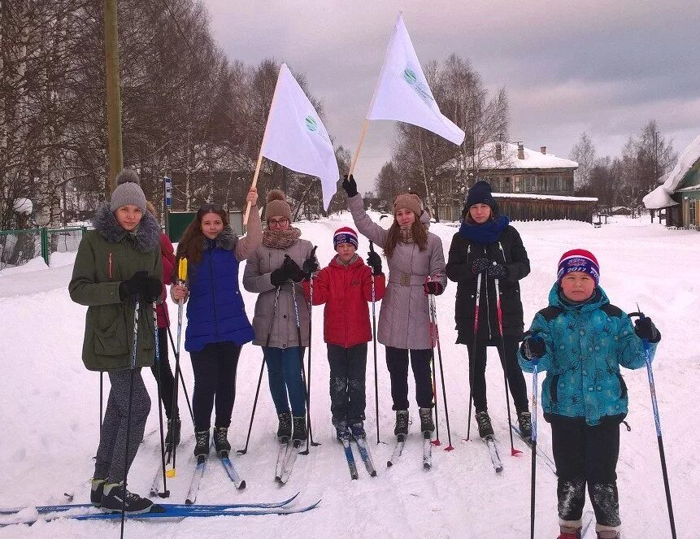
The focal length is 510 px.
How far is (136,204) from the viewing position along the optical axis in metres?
3.53

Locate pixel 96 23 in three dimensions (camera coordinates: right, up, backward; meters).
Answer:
(-6.57, 6.36, -13.26)

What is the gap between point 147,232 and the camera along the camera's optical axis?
11.8ft

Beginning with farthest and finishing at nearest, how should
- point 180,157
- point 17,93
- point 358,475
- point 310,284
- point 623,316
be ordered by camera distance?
point 180,157, point 17,93, point 310,284, point 358,475, point 623,316

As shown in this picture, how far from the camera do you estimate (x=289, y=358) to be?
4.47 meters

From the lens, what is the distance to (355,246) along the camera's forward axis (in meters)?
4.66

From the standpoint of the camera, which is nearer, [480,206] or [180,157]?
[480,206]

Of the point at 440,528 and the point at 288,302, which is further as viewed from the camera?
the point at 288,302

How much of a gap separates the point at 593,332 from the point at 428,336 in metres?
1.81

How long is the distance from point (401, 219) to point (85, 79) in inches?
480

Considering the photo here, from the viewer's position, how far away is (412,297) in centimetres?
455

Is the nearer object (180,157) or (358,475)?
(358,475)

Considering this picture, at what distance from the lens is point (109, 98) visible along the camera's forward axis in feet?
27.7

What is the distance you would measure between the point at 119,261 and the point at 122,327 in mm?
447

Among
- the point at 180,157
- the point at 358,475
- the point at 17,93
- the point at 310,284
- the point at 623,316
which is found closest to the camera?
the point at 623,316

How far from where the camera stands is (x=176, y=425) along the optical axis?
4504 mm

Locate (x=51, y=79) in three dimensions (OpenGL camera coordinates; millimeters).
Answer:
(-6823, 4350, -11703)

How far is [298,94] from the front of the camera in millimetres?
5180

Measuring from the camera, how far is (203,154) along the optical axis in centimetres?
2795

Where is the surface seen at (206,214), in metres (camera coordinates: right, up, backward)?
(-1.19, 0.46, -4.24)

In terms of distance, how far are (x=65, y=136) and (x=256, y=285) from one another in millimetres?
12186

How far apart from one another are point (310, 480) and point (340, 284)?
5.31ft

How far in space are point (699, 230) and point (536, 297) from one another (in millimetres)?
20335
